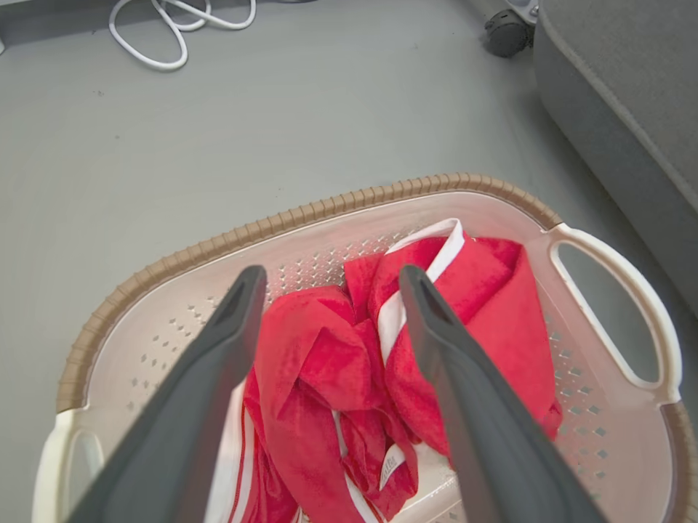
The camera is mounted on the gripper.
For this image, determine the depth of the spot at x=121, y=85. Report lengths in centimeters. -> It's about 40.8 centimeters away.
If you stretched a string from the spot at x=99, y=76 straight to the spot at x=161, y=333, how long would it be? Report lengths in centimeters. -> I'd say 38.1 centimeters.
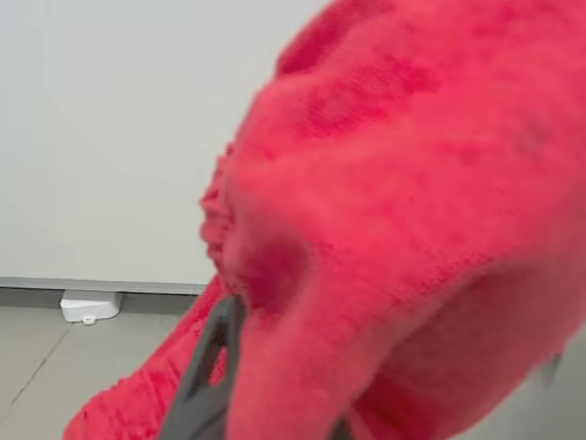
For this image, determine the depth of the spot at x=108, y=190. Report lengths in centimeters. -> It's about 77.6 centimeters away.
If you stretched a string from the spot at x=150, y=312 straight to the spot at x=23, y=157, how long would it be? Report lengths in centimeters. -> I'd say 30.8 centimeters.
